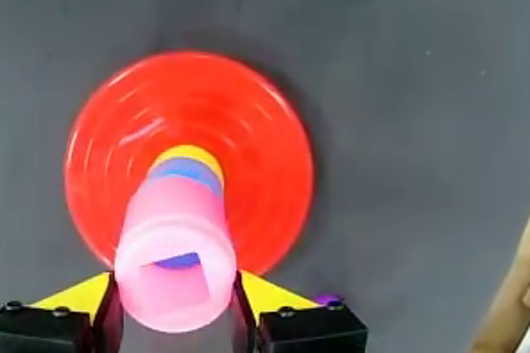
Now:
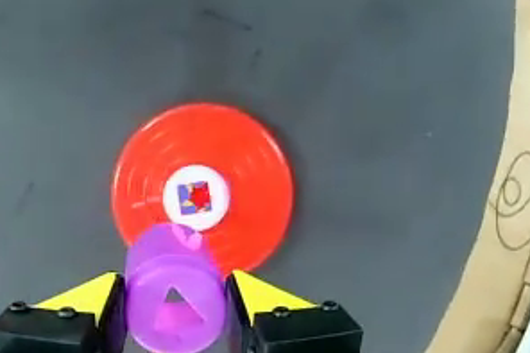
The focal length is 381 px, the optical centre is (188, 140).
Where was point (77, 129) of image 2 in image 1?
[24, 103]
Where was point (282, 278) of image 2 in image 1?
[301, 266]
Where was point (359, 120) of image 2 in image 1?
[389, 55]
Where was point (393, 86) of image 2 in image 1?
[428, 8]
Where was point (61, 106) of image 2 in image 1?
[2, 76]
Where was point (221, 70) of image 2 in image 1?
[198, 1]
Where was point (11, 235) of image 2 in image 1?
out of view
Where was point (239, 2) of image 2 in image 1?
out of view
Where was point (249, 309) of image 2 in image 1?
on the gripper
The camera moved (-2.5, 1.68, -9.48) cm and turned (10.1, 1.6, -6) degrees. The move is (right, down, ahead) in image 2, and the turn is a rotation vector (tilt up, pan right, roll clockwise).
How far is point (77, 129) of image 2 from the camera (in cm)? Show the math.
Same point in image 1: (24, 103)
Lens distortion: too large to triangulate
Depth ≈ 37.5 cm
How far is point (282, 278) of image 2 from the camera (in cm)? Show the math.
Same point in image 1: (301, 266)
Lens distortion: too large to triangulate
Depth ≈ 34.9 cm
